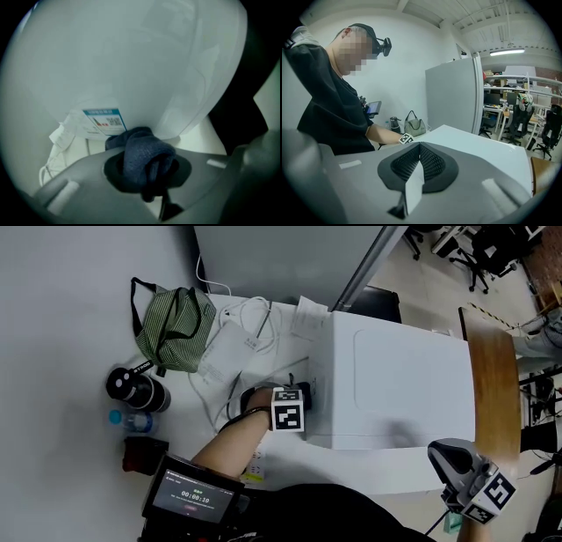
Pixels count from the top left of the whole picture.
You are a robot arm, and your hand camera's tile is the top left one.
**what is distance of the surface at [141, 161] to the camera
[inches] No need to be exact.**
About 2in from the camera.

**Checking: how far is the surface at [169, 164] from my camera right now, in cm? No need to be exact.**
The camera is 6cm from the surface at [169, 164].

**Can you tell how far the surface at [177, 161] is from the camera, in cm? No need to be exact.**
6cm from the camera.

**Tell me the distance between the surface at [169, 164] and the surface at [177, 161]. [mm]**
They're about 11mm apart.

